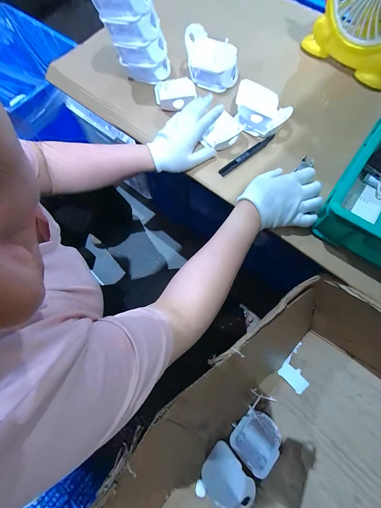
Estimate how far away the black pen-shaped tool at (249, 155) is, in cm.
44.3
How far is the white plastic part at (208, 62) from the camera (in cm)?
48.3
